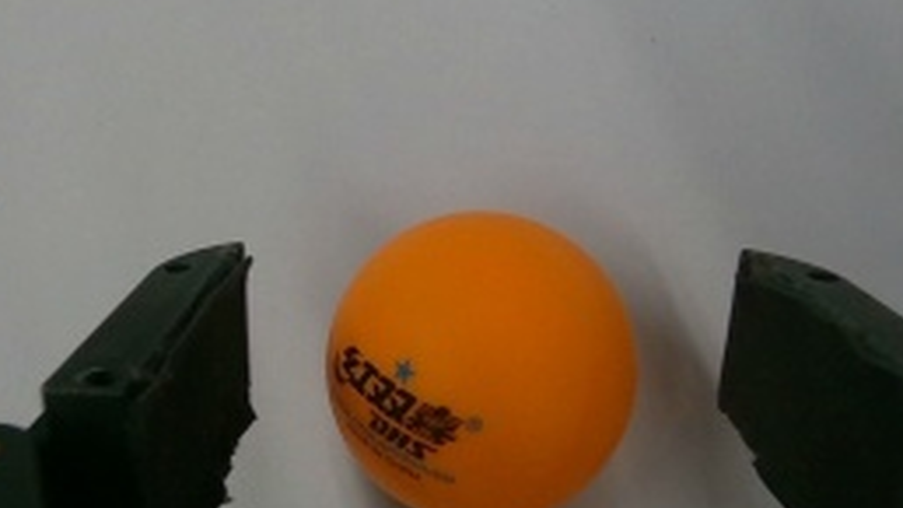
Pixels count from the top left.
gripper aperture needed for the orange table tennis ball? A rough figure will do.
Answer: 4 cm
How far off is the orange table tennis ball from whoever took this picture? A rough figure will do.
Answer: 8 cm
